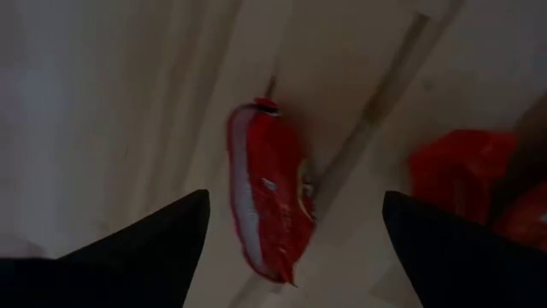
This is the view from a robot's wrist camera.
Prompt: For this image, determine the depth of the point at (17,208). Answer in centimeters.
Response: Estimated at 17 centimeters.

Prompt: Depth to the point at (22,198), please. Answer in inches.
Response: Looks like 6 inches.

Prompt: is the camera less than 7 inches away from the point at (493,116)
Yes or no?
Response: Yes

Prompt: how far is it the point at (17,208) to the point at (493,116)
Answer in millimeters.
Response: 253 millimeters or so.

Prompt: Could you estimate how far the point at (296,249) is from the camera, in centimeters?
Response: It's about 12 centimeters away.

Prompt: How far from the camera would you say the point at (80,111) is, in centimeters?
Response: About 13 centimeters from the camera.

